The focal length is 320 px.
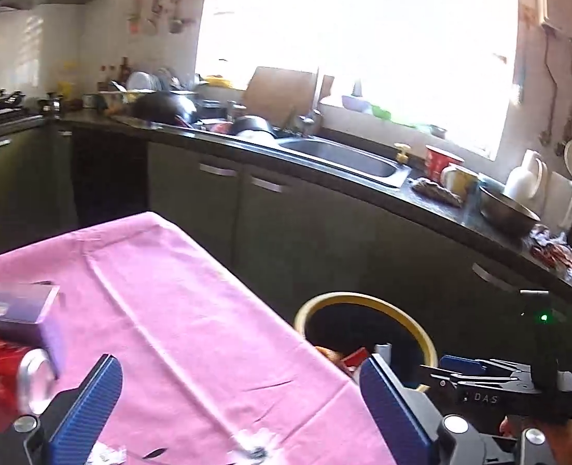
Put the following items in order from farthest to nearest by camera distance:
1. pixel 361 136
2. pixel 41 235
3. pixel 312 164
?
pixel 41 235
pixel 361 136
pixel 312 164

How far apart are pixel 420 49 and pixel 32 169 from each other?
195.5 cm

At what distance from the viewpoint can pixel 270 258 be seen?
0.932 m

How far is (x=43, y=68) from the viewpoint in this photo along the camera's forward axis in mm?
1494

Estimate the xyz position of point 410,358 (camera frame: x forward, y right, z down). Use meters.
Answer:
(0.479, 0.217, 0.203)

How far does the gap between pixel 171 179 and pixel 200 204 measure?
5.77 inches

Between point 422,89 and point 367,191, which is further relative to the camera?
point 422,89

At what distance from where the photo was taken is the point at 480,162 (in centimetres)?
104.6

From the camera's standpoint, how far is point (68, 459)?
5.4cm

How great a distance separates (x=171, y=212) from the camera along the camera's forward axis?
1070 mm

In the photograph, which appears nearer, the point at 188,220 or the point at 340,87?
the point at 188,220

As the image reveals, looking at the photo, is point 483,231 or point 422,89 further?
point 422,89

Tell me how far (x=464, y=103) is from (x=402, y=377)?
105.9 centimetres

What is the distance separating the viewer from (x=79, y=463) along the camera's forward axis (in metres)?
0.059

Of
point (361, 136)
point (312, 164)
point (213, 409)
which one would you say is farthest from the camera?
point (361, 136)

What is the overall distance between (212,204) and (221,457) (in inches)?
32.45

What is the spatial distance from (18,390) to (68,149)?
1537 millimetres

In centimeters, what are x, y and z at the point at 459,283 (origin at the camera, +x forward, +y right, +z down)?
(68.0, 42.2, 10.7)

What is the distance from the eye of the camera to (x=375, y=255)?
772mm

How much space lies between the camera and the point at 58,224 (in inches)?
61.97

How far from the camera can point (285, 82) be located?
1264 mm

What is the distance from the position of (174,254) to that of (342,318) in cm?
30.5

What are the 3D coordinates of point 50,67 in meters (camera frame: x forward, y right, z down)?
(1.534, -1.537, -1.226)
